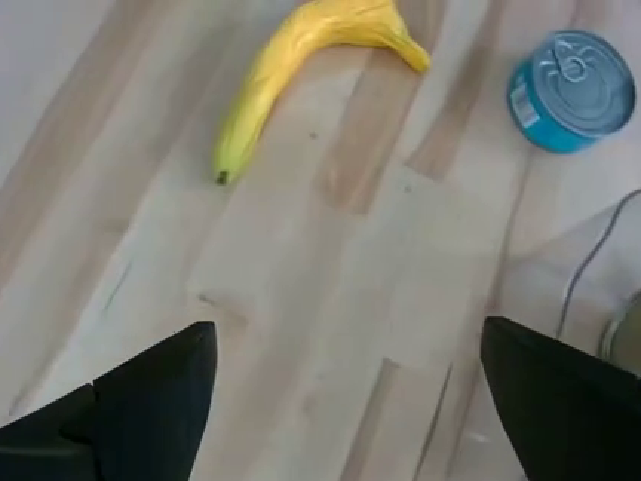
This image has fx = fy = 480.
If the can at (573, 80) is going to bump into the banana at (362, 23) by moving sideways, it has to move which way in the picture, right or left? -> left
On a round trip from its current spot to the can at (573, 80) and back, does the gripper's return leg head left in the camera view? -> yes
